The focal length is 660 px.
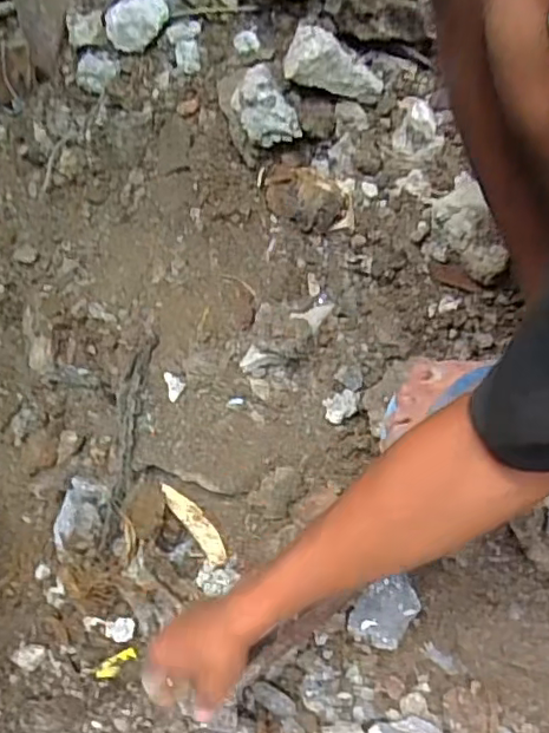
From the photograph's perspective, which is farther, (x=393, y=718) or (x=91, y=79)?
(x=91, y=79)

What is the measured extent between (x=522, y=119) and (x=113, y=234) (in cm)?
52.1

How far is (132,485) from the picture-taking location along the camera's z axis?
724 mm

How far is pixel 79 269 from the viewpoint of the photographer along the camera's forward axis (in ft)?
2.486

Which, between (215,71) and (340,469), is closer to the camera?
(340,469)

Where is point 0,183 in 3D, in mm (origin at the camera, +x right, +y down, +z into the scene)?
(-338, -223, 807)

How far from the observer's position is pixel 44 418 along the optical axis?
81.6 cm

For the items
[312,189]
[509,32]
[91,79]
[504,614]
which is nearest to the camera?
[509,32]

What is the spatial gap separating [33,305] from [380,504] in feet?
1.709

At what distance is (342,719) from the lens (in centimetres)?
63.0

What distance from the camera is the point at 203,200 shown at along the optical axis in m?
0.720

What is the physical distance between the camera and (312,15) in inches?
28.01

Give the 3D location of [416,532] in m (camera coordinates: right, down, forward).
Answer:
(0.088, 0.105, 0.412)

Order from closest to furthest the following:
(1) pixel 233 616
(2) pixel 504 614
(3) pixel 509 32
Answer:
(3) pixel 509 32 < (1) pixel 233 616 < (2) pixel 504 614

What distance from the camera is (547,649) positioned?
0.587m

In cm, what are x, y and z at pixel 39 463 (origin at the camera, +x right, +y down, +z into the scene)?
(-29.2, 12.1, 79.6)

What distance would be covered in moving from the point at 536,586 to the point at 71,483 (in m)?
0.502

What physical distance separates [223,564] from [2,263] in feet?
1.493

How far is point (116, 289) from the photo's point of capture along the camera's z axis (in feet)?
2.439

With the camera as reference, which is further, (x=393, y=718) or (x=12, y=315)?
(x=12, y=315)

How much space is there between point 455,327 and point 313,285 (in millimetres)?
148

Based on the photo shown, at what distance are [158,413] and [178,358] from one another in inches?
2.49

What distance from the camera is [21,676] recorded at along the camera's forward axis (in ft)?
2.105
